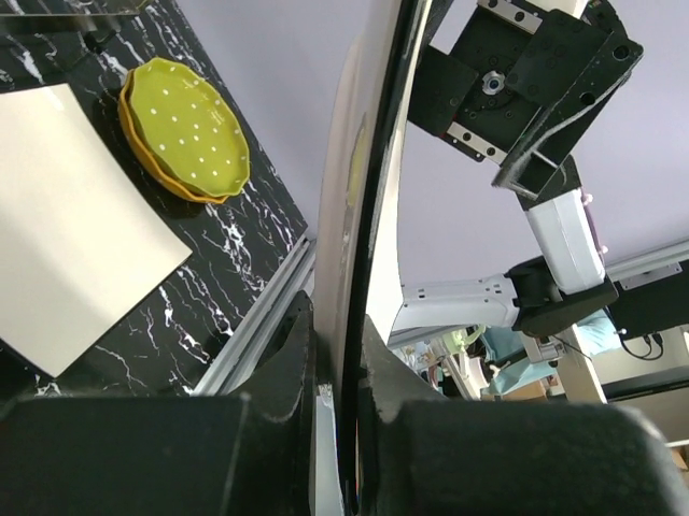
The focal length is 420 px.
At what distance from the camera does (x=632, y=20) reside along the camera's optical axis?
0.644 meters

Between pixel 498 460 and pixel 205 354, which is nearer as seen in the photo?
pixel 498 460

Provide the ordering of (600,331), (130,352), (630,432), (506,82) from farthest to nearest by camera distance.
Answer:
(600,331)
(130,352)
(506,82)
(630,432)

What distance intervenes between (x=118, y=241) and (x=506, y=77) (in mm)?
381

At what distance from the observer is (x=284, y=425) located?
0.206 feet

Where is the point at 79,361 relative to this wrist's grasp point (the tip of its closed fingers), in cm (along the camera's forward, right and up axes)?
(18.7, -21.4, -6.2)

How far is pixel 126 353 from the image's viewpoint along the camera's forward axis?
0.392 m

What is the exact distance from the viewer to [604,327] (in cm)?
97.8

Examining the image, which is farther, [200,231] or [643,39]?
[643,39]

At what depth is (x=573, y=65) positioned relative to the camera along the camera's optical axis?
0.259 m

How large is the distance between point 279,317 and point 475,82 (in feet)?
1.501

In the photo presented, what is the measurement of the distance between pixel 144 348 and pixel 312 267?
43.2 centimetres

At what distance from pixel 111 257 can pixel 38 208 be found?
0.074m

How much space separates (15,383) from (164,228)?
20.9 cm

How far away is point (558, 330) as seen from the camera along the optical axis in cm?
56.7

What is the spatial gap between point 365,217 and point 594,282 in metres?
0.518

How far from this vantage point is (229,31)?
0.740m

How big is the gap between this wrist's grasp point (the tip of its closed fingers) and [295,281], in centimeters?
59.1

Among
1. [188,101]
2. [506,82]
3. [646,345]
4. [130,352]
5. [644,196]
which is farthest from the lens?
[646,345]

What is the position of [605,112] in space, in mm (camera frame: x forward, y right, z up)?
(707, 441, 255)

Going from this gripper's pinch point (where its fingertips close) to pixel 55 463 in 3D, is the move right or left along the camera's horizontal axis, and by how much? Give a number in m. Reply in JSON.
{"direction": "left", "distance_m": 0.019}

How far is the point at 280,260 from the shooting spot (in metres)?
0.714

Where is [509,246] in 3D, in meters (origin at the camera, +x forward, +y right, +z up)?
(0.862, 0.337, 0.032)

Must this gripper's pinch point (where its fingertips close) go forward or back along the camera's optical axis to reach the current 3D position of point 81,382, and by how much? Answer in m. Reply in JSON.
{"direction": "forward", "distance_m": 0.197}

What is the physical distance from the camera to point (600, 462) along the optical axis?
31mm

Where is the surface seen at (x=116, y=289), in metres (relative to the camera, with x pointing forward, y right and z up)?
(0.403, -0.222, -0.027)
